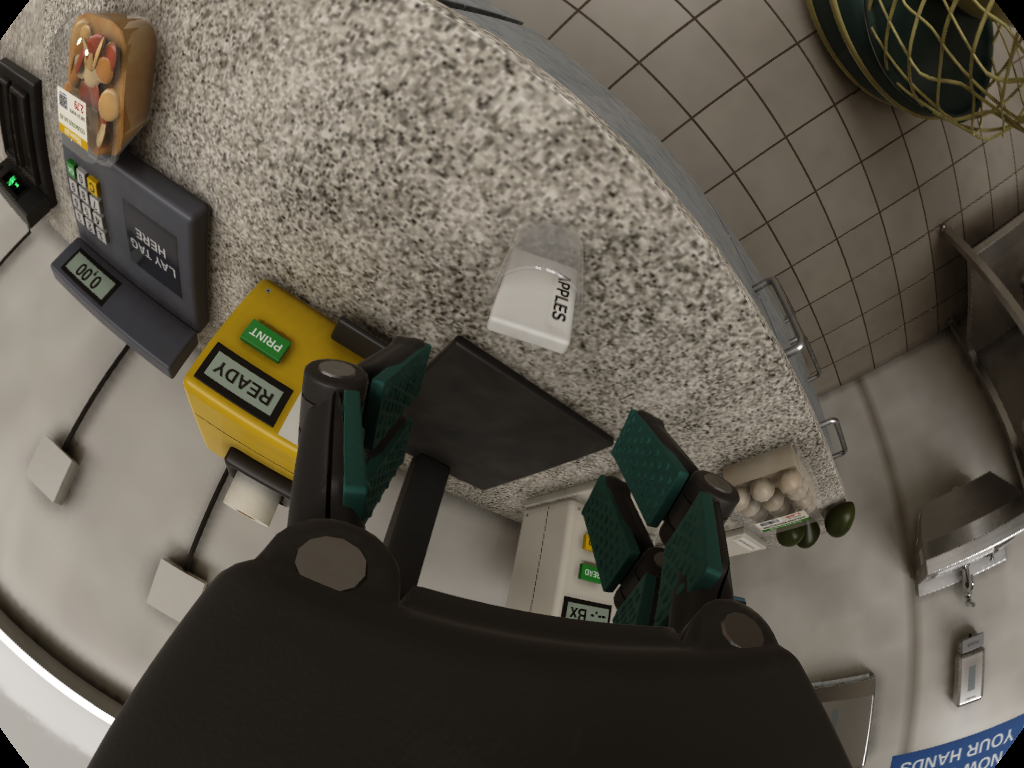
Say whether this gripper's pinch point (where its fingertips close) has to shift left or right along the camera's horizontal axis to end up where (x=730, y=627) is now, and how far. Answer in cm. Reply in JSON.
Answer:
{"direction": "right", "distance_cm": 3.1}

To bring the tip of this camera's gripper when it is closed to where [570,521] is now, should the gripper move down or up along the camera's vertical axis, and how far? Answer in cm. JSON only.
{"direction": "down", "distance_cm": 19.5}

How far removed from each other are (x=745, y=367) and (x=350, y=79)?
16.60 inches

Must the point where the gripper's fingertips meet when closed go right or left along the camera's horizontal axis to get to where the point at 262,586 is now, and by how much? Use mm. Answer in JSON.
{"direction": "left", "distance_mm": 24}

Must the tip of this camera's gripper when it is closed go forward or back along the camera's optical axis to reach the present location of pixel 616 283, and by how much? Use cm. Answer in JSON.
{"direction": "forward", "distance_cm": 15.8}

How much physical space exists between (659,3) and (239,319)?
1.052m

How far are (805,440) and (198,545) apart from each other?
3.008ft

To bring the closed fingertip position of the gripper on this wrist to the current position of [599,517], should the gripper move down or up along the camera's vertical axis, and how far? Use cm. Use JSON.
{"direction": "down", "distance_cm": 2.5}

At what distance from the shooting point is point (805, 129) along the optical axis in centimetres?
61.0

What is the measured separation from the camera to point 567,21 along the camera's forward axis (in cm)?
58.4

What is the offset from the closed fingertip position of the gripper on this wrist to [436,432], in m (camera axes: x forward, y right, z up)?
(0.383, -0.106, -0.044)

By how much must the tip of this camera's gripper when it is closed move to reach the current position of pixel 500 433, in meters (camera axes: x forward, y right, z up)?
(0.350, -0.015, -0.040)

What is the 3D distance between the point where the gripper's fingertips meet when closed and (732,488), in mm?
72

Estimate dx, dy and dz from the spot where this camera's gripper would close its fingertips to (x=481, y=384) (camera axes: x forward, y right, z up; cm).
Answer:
(27.5, -3.3, 2.4)

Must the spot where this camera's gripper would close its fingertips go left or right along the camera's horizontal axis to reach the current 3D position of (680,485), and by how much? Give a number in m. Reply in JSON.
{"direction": "right", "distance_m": 0.046}

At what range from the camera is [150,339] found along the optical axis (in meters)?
0.345

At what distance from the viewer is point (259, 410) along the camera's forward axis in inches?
11.39

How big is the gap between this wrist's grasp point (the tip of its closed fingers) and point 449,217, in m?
0.212

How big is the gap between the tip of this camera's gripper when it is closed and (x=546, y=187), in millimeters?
194

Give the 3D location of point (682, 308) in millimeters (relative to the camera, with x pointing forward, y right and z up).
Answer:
(288, 145, 64)
